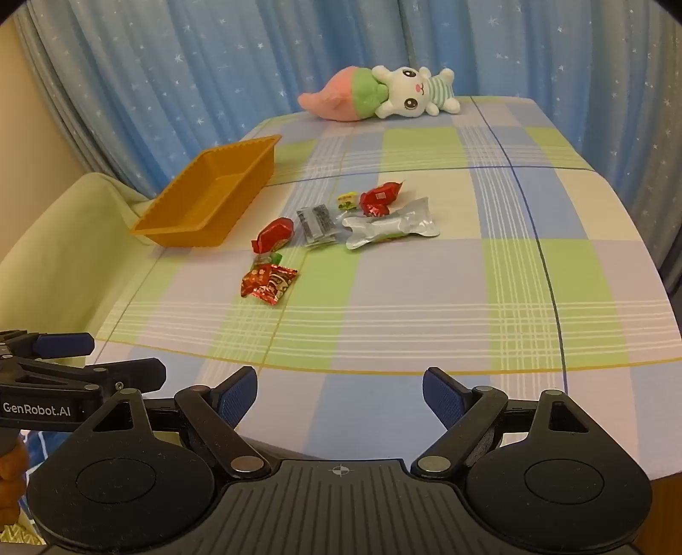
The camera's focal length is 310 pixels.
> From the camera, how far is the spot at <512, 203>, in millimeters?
378 millimeters
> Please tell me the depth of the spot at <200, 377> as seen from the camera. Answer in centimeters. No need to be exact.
32 centimeters
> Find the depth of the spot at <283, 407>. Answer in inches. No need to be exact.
11 inches
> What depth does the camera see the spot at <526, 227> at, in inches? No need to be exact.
14 inches
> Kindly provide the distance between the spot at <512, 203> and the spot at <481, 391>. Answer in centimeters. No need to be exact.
38 centimeters
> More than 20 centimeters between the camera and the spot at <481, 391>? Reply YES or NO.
NO
